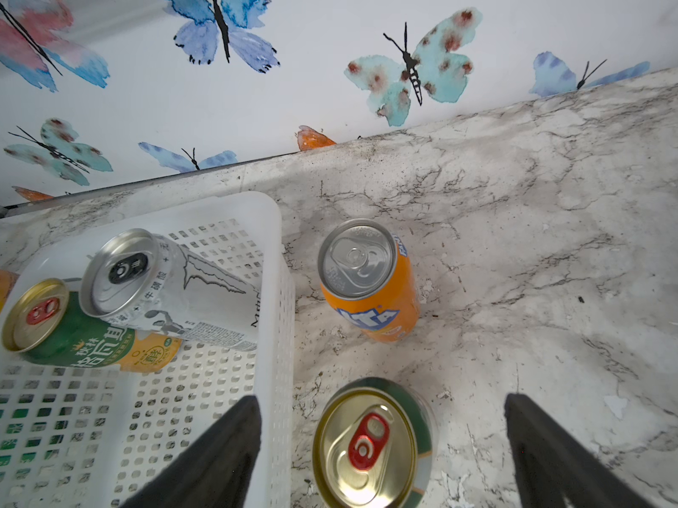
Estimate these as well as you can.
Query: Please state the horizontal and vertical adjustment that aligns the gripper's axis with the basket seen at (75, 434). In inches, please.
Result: 11.0 inches to the left, 6.7 inches down.
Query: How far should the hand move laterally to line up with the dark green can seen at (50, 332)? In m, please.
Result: 0.241 metres to the left.
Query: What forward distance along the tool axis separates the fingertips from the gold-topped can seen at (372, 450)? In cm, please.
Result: Around 2.2 centimetres.
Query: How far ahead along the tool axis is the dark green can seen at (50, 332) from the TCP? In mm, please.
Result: Around 98 millimetres.
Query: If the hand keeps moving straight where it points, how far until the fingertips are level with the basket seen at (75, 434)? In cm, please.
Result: Around 9.9 centimetres.
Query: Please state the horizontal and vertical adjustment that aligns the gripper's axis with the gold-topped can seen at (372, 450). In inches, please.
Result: 0.1 inches to the left, 2.2 inches down.
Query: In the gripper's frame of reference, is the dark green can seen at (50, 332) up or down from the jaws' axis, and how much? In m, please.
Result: 0.055 metres down.
